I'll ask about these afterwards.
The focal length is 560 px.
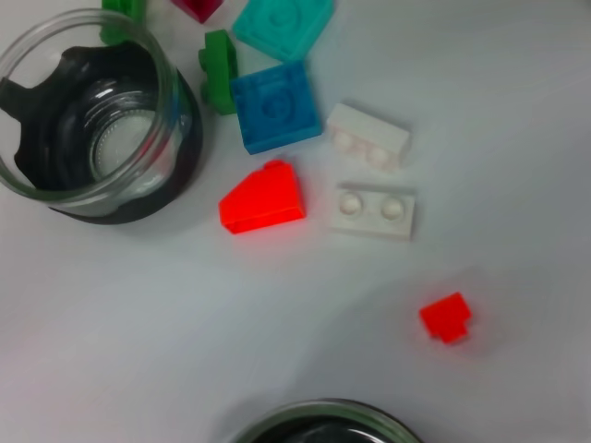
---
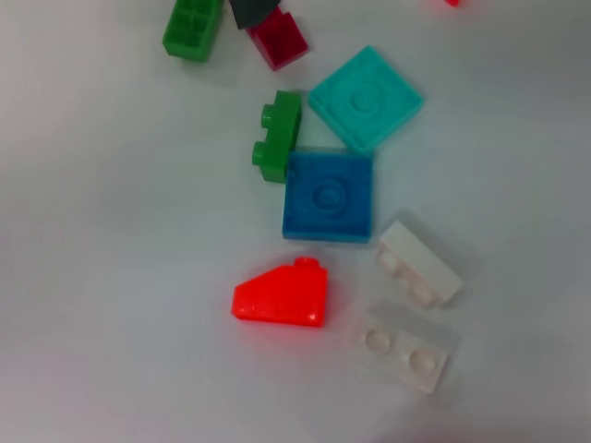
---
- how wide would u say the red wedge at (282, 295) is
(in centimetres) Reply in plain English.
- The physical width of the red wedge at (282, 295) comes out to 2.0 cm.
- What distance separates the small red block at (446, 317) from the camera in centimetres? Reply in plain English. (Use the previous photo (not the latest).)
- The depth of the small red block at (446, 317) is 19.8 cm.
